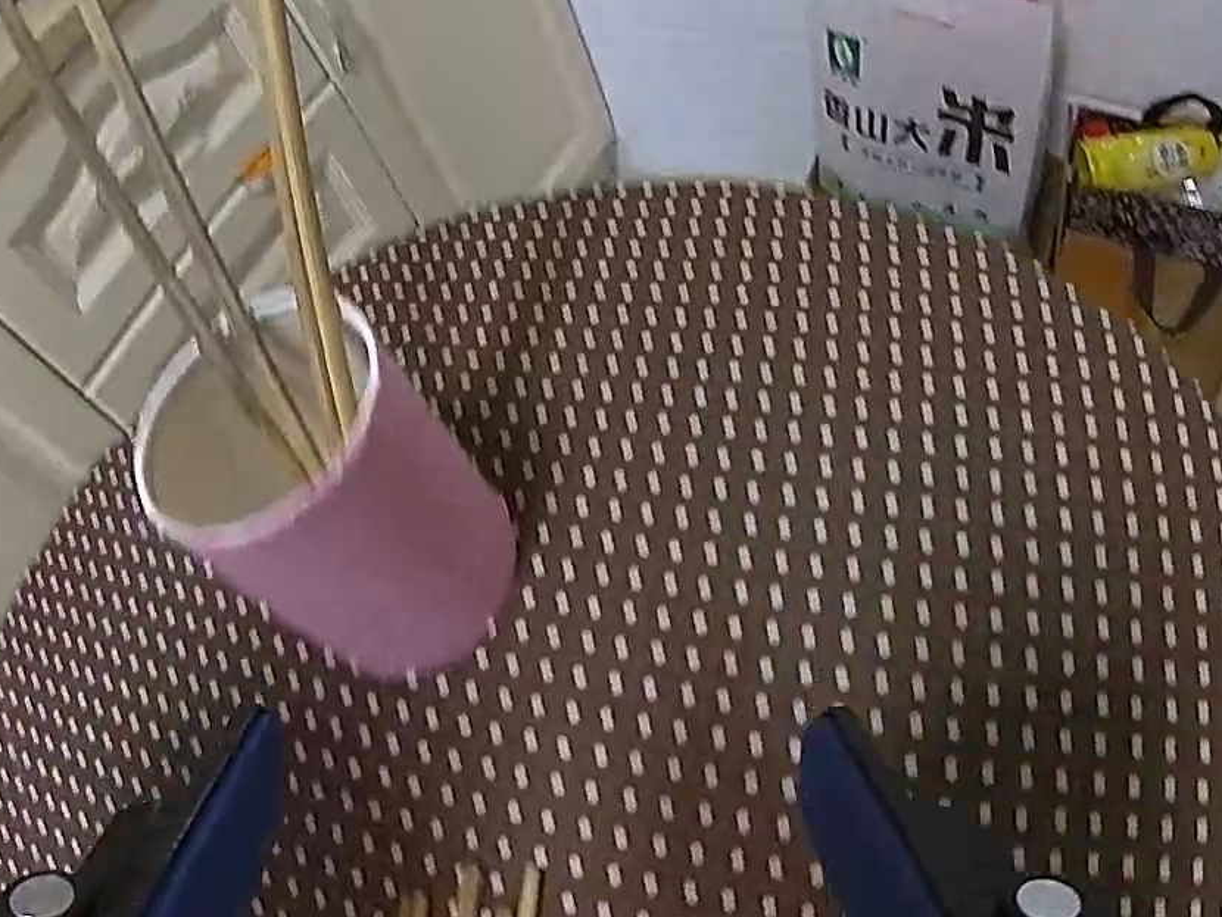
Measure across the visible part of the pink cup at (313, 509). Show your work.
Physical span ≈ 7.2 cm
Endpoints: (222, 578), (437, 418)
Span in the image = √((437 − 222)² + (578 − 418)²) = 268 px
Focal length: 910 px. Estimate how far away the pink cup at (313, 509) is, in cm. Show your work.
Depth = focal length × physical span ÷ span in the image = 910 × 7.2 ÷ 268 = 24.4 cm
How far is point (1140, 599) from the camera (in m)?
0.235
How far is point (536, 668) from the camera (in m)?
0.287
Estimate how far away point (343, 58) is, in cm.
82.7
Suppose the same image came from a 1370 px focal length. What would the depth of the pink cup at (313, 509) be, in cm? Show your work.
Depth = focal length × physical span ÷ span in the image = 1370 × 7.2 ÷ 268 = 36.8 cm
